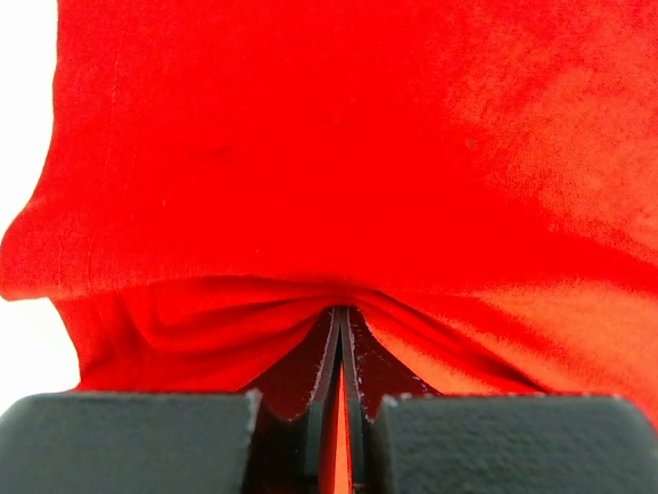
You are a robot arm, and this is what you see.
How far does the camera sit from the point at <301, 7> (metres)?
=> 0.114 metres
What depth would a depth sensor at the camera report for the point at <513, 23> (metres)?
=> 0.116 metres
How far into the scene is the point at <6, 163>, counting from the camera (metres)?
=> 0.129 metres
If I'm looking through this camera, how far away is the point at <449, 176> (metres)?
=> 0.128 metres
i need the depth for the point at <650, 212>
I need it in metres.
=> 0.130 metres
